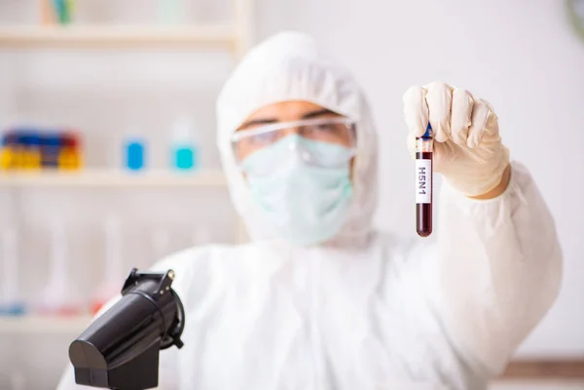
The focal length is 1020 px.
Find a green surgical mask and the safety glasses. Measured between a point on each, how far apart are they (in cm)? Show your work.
Green surgical mask: at (301, 189), depth ≈ 124.1 cm
Safety glasses: at (304, 132), depth ≈ 125.5 cm
Offset in the image plane ≈ 7.1 cm
Depth offset = 125.5 - 124.1 = 1.4 cm
Straight-line distance = √(offset in the image plane² + depth offset²) = √(7.1² + 1.4²) = 7.2 cm
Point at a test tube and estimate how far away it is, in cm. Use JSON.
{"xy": [423, 183], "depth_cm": 94.2}
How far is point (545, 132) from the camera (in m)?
1.336
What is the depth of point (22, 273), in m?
1.787
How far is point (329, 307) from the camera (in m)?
1.216
